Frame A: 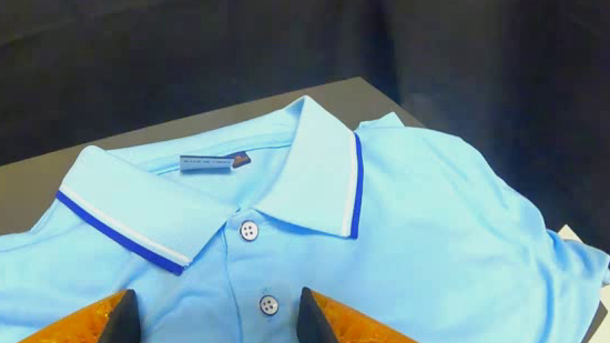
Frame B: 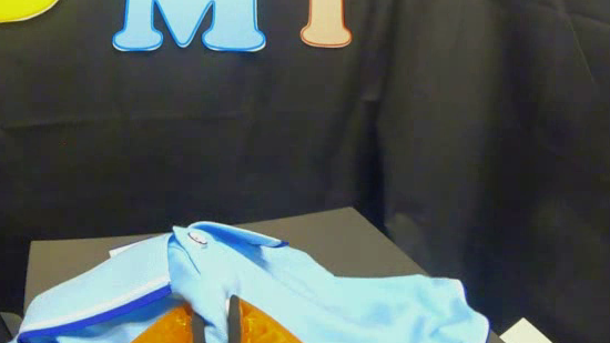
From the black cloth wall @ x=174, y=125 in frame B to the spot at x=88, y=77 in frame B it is 24 cm.
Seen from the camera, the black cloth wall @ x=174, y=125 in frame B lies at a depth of 81 cm.
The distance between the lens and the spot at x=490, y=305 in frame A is 14 cm.
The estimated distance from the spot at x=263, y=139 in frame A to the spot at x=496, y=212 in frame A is 14 cm.
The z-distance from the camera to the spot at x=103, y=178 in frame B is 76 cm.
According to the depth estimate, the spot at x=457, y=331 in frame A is 13 cm from the camera.
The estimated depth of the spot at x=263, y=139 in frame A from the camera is 21 cm.
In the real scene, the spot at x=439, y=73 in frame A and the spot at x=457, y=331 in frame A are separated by 85 cm, point to point.
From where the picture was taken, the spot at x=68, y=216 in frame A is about 16 cm away.
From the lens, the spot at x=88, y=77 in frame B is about 66 cm away.
